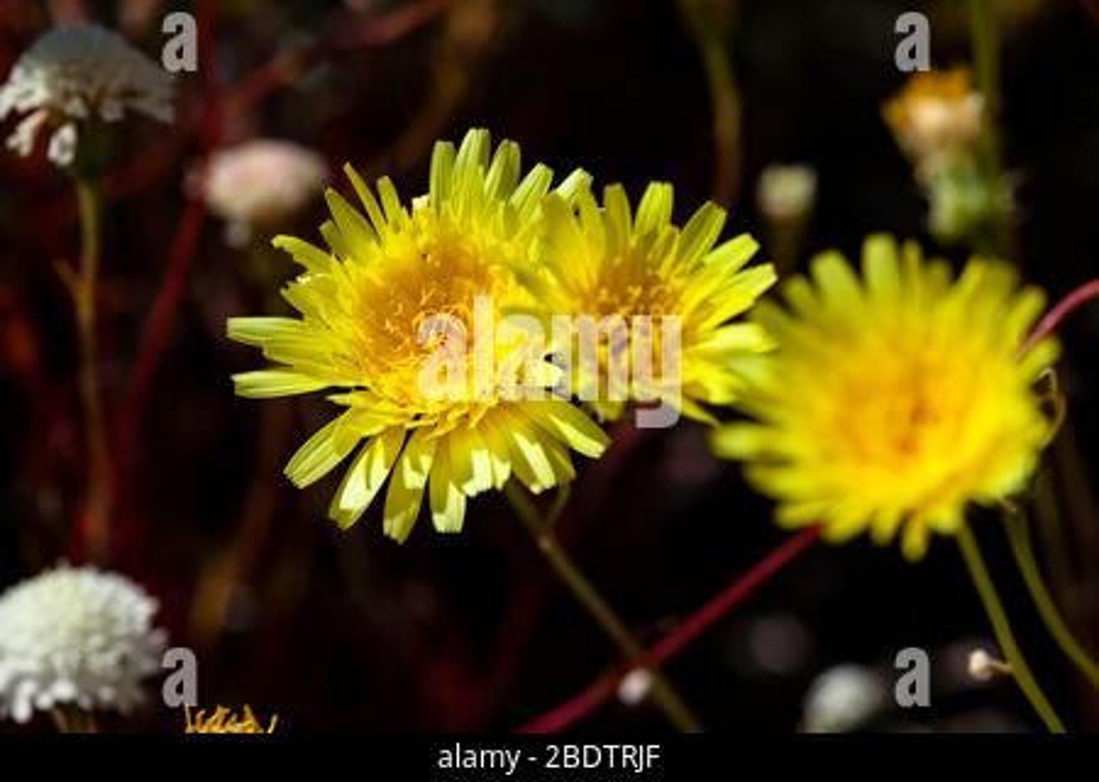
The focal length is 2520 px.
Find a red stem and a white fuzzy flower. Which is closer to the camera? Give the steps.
Red stem: pixel (677, 636), depth ≈ 21.9 cm
White fuzzy flower: pixel (262, 184), depth ≈ 25.0 cm
Compare the depths: 21.9 < 25.0
Closer: red stem
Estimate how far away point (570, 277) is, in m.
0.178
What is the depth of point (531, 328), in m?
0.177
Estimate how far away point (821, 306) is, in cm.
17.1
